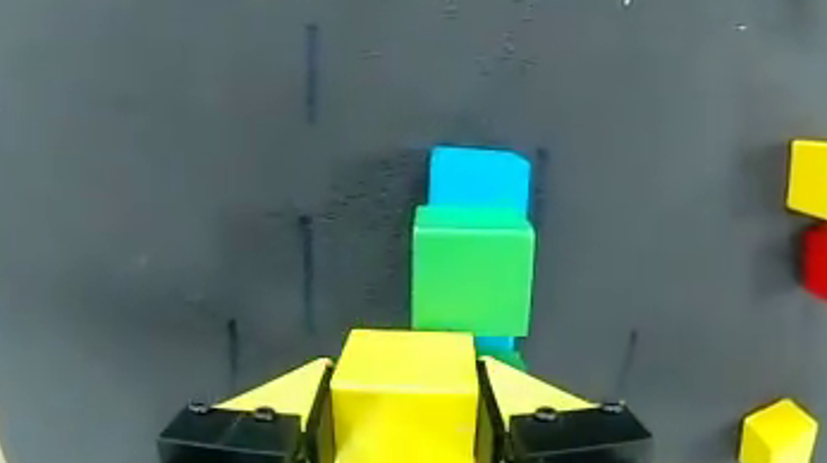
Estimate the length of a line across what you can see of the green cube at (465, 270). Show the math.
True size: about 3.0 cm
Edges: (414, 268), (531, 273)
Size in the image = sqrt((531 - 414)^2 + (273 - 268)^2) = 117 px
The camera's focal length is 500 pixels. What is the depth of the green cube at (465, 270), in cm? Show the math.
Distance from the camera = focal length * true size / size in the image = 500 * 3.0 / 117 = 12.8 cm
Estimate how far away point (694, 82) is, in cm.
17.0
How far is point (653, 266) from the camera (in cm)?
18.0
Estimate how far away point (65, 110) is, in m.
0.184
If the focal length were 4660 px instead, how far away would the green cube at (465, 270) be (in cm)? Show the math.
Distance from the camera = focal length * true size / size in the image = 4660 * 3.0 / 117 = 119.5 cm
